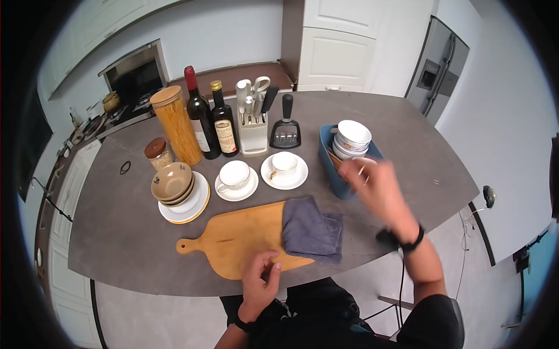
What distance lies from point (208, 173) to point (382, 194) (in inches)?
20.46

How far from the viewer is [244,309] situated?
0.984 ft

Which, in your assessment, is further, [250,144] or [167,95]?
[250,144]

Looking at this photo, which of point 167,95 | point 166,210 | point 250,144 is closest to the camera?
point 167,95

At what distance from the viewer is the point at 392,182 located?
27.0 centimetres

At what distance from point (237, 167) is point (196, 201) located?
0.515ft

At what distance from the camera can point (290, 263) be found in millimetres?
392

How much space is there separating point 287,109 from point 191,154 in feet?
1.170

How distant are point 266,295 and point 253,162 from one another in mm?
404

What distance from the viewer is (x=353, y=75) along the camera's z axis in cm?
127.0

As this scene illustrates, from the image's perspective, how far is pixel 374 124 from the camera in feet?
2.558

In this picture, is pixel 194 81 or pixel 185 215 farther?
pixel 185 215

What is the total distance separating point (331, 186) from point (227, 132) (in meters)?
0.363

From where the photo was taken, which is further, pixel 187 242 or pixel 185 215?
pixel 185 215

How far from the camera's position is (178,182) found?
1.405ft

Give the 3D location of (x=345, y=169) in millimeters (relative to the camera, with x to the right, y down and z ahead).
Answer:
(97, -14, 311)

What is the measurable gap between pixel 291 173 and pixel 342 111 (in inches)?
20.09

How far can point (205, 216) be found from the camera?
45.5 centimetres

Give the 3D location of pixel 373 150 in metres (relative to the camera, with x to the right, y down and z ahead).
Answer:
(0.266, -0.086, 0.539)

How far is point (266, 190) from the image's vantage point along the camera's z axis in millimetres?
519

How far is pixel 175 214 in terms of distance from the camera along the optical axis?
43.8cm

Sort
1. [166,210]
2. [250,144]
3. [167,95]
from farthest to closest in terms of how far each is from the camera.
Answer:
[250,144]
[166,210]
[167,95]

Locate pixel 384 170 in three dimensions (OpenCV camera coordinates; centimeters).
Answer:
(15.5, -1.1, 27.3)
